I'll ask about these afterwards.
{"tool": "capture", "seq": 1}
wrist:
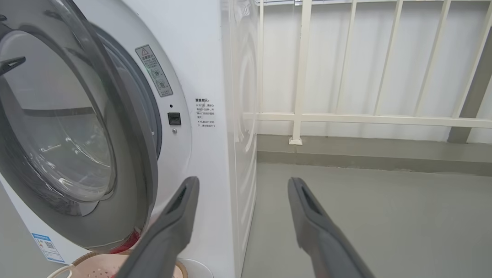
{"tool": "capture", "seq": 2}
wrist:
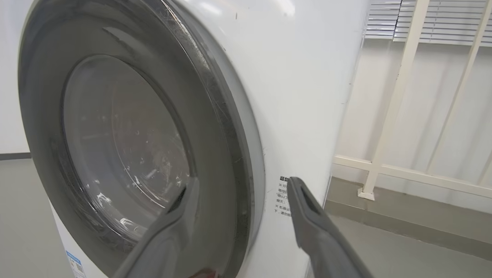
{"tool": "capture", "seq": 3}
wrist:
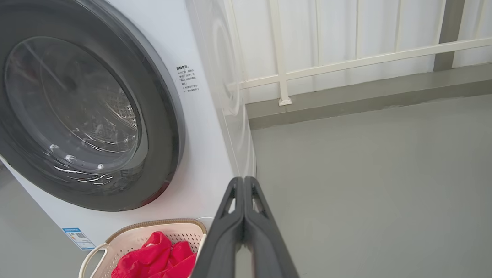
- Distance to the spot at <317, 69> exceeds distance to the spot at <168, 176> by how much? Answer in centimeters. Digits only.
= 84.9
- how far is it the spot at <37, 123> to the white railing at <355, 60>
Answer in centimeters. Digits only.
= 141.8
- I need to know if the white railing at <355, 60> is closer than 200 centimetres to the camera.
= yes
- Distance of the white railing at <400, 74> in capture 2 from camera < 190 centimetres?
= yes
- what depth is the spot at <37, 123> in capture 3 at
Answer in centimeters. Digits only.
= 51.9
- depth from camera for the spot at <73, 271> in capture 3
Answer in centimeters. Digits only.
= 67.0
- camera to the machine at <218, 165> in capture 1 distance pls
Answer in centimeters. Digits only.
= 40.3
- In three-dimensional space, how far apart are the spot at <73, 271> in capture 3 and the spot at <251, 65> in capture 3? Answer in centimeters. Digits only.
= 132.5
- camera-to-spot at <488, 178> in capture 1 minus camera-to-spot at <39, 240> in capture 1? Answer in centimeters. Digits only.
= 50.1
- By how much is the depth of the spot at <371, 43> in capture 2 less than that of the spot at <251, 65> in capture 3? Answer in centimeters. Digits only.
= 33.5
